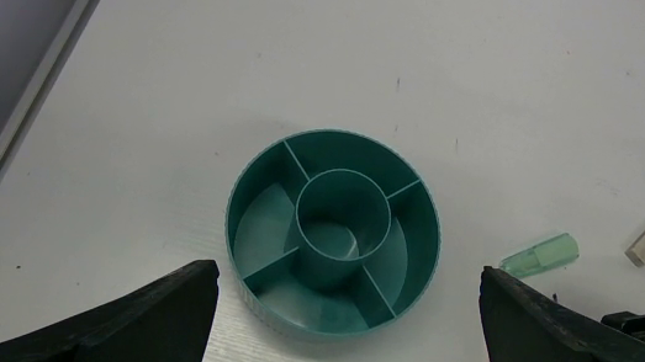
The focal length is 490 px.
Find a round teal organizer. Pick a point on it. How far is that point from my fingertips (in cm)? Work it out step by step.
Where the fingertips would meet: pixel (345, 275), depth ≈ 14.9 cm
Round teal organizer: pixel (333, 222), depth ≈ 41.4 cm
Forward = object depth − fingertip depth = 41.4 − 14.9 = 26.5 cm
Right of the fingertips ≈ -2.1 cm
Down from the fingertips ≈ -1.6 cm
Total distance = √(forward² + right² + down²) = √(26.5² + (-2.1)² + (-1.6)²) = 26.6 cm
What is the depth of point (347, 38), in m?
0.501
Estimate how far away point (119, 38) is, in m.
0.444
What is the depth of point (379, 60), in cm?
50.1
